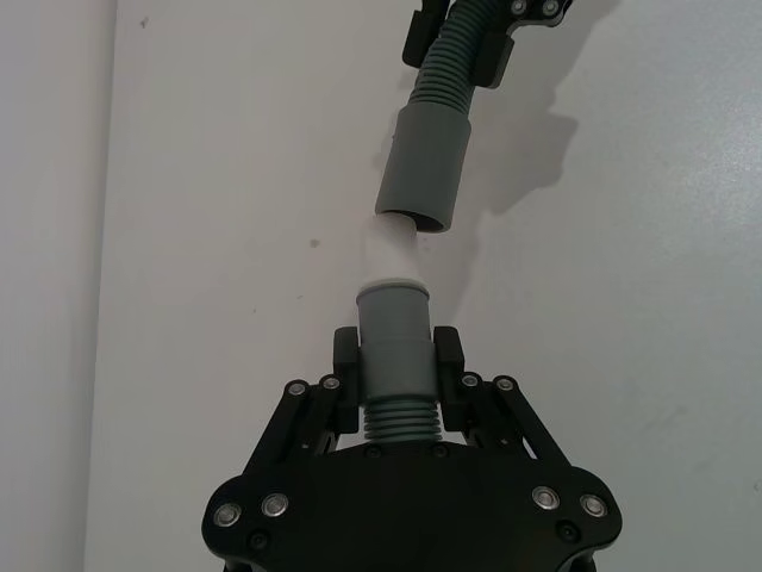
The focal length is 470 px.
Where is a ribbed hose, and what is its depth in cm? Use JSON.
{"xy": [393, 420], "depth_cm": 13.5}
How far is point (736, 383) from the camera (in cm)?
17.0
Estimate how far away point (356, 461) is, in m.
0.105
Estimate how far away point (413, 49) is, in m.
0.169
